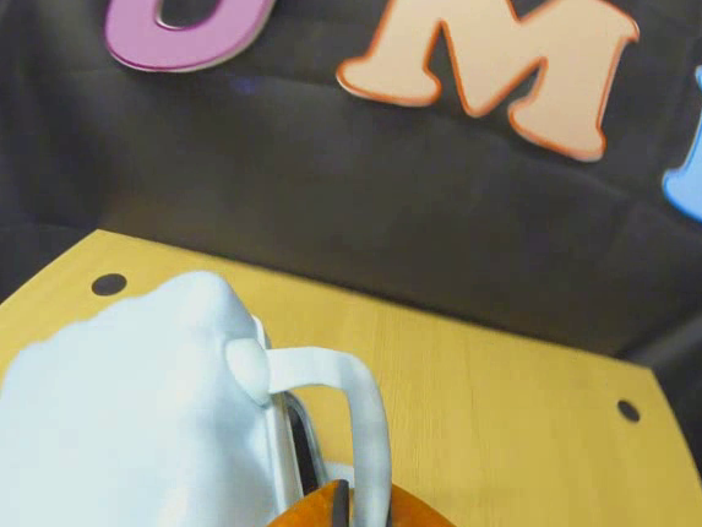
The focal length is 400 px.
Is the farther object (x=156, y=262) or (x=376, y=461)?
(x=156, y=262)

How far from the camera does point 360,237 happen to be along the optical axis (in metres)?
0.55

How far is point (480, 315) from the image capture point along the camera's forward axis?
0.59m

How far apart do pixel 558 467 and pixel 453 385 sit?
191 mm

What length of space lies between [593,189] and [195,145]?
1.777 ft

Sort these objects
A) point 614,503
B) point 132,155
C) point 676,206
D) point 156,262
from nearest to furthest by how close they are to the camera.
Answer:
point 614,503, point 676,206, point 132,155, point 156,262

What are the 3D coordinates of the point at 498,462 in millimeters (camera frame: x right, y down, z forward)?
(172, 257, 376)

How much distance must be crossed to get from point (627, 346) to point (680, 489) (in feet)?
1.04

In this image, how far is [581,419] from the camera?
463mm

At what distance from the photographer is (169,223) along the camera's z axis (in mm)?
600

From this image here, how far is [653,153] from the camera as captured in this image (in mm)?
404

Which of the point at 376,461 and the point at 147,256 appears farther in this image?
the point at 147,256

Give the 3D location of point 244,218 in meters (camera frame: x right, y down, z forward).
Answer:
(-0.157, -0.079, 0.566)

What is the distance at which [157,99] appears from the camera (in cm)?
46.0

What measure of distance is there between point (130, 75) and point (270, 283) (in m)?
0.43

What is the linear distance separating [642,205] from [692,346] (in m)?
0.39

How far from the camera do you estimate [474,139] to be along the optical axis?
0.44 m

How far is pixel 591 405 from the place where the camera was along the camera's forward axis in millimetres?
495

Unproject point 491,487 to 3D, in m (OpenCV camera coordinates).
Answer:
(0.155, 0.272, 0.342)

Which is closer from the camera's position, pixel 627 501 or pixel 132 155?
pixel 627 501

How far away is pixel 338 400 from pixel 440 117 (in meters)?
0.39

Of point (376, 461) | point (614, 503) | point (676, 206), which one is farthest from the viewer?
point (676, 206)

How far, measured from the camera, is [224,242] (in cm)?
60.1
